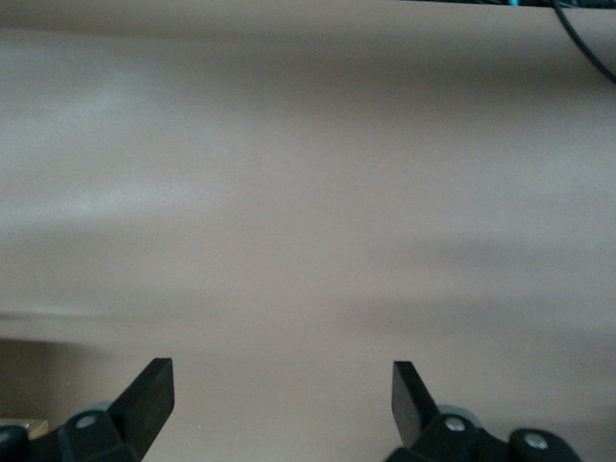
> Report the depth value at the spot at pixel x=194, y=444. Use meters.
0.471 m
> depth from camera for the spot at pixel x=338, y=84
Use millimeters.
428 mm
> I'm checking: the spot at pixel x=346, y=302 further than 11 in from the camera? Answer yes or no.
yes
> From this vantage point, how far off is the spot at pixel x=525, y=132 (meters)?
0.426 m
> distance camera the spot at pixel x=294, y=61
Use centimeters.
42.7 cm
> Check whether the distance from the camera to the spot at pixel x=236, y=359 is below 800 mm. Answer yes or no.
yes
